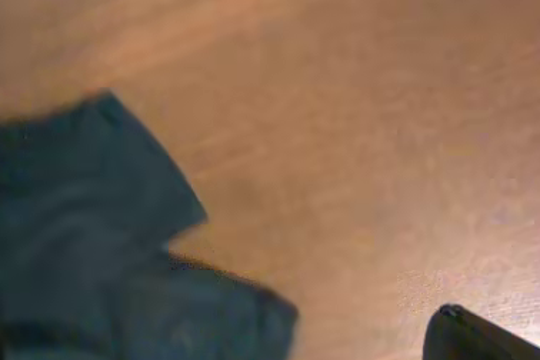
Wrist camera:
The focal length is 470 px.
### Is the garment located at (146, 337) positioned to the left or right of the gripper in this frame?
left

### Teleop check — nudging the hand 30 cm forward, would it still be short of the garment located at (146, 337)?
no

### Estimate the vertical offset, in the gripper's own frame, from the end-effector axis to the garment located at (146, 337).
18.4 cm down

